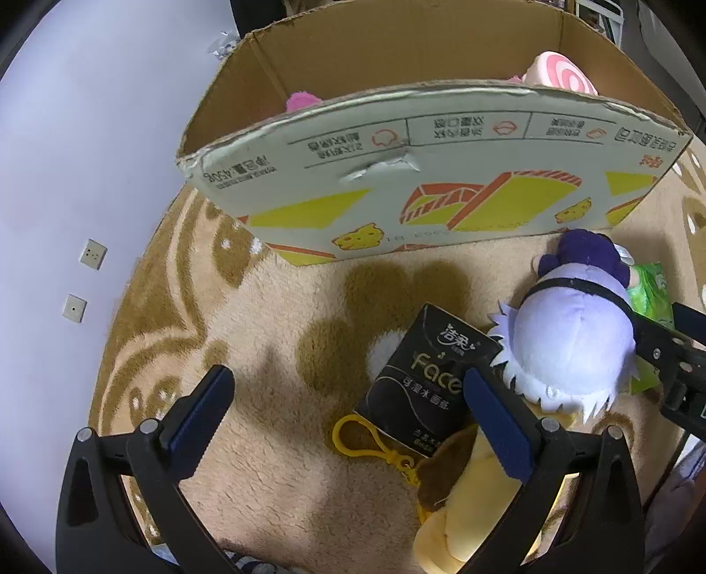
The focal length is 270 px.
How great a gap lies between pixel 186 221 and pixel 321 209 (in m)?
0.20

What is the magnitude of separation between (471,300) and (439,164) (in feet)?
0.28

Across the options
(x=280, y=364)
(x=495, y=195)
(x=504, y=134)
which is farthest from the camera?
(x=280, y=364)

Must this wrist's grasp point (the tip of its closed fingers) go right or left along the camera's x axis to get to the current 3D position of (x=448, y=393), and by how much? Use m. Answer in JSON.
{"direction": "right", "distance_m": 0.044}

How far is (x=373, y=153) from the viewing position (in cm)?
7.9

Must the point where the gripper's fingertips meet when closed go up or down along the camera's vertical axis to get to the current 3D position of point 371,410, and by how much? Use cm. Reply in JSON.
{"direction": "down", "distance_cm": 2.2}

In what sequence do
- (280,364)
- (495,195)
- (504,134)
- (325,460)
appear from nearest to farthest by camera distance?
(504,134) < (495,195) < (325,460) < (280,364)

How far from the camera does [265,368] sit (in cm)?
15.4

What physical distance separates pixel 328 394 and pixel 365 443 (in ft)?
0.11

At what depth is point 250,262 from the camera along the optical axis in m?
0.19

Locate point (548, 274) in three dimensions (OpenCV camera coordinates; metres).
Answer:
(0.096, -0.007, 0.106)

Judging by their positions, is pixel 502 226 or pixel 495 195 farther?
pixel 502 226

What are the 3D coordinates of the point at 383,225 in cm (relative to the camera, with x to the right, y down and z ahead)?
(1.6, -3.0, 12.8)

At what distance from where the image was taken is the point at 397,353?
124 millimetres

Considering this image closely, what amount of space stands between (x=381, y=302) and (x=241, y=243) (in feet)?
0.42

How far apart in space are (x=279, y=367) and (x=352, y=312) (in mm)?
54

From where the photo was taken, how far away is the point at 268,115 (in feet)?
0.49

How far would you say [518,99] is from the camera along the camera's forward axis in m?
0.05

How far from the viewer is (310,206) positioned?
10.8 centimetres

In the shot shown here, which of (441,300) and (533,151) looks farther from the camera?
(441,300)

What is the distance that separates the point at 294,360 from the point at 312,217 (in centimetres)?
8.2

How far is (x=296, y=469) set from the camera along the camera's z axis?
12.9cm

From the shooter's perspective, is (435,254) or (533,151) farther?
(435,254)

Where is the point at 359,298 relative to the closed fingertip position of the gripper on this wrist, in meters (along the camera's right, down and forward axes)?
(0.006, -0.029, 0.026)

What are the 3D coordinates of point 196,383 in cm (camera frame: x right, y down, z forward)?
(-10.4, 6.5, 15.7)

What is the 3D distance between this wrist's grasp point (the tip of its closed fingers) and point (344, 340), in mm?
21

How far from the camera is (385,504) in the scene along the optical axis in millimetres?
113
